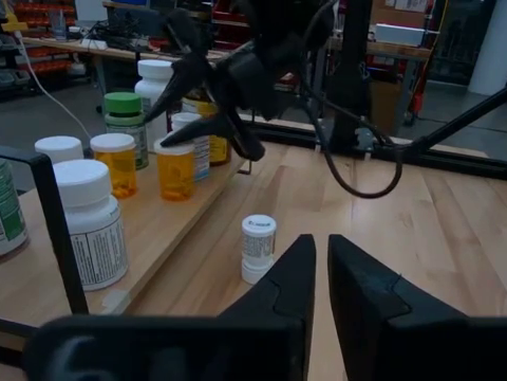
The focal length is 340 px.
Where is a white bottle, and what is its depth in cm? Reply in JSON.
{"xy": [82, 175], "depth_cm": 24.3}
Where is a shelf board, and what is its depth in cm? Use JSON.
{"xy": [12, 291], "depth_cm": 26.3}
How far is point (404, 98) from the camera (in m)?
2.49
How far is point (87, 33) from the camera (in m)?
2.38
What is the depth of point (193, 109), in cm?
46.1
